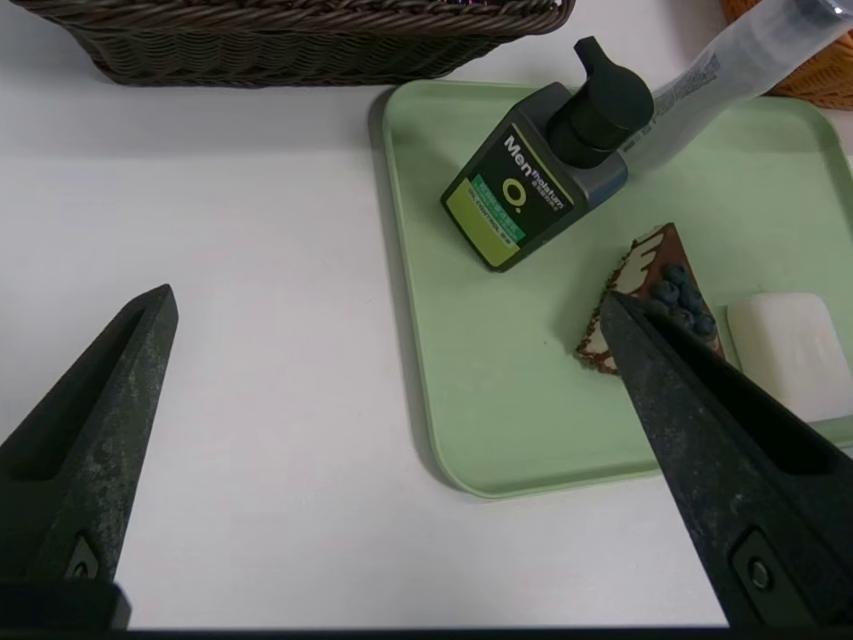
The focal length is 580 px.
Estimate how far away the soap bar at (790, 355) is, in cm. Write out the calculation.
Real size ≈ 8.4 cm
Endpoints: (769, 293), (814, 421)
Size in pixels = √((814 − 769)² + (421 − 293)²) = 136 px
Distance from the camera = focal length × real size ÷ size in pixels = 580 × 8.4 ÷ 136 = 35.8 cm
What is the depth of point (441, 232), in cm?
36.3
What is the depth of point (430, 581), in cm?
30.3
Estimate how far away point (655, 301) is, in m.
0.329
